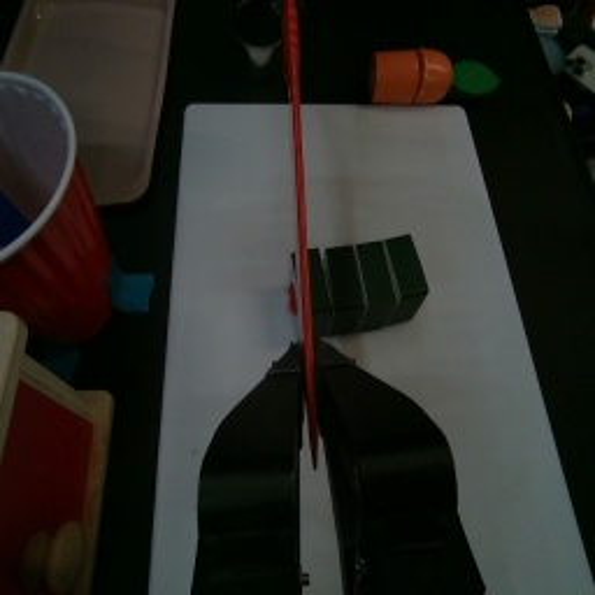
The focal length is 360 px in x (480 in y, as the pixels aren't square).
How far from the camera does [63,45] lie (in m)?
0.346

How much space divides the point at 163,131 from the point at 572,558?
38.3 cm

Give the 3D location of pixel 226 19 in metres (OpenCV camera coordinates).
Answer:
(-0.074, -0.220, 0.367)

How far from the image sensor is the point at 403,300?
0.232m

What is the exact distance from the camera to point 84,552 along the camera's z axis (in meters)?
0.204

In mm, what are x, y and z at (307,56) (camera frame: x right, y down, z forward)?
(10, -184, 354)

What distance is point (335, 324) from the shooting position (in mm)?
244

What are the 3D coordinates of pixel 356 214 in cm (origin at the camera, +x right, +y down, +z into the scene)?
(4.8, -5.4, 29.4)

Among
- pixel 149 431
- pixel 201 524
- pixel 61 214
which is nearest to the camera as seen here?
pixel 201 524

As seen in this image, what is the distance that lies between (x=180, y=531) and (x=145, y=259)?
14.9cm

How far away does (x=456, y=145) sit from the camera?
12.77 inches

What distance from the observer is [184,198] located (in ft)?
0.956

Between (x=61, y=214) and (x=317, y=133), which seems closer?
(x=61, y=214)

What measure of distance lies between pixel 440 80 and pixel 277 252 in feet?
0.631

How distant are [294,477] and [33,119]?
0.219 m

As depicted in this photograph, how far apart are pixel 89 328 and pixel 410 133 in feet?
0.946

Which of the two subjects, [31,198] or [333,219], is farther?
[333,219]

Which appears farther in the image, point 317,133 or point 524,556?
point 317,133

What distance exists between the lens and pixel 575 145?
0.328 meters

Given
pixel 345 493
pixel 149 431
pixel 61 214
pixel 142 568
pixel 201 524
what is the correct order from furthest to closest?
pixel 149 431, pixel 142 568, pixel 61 214, pixel 345 493, pixel 201 524

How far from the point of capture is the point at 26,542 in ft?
0.545

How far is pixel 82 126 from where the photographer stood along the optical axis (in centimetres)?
31.4

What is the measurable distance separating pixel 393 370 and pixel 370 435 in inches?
7.20
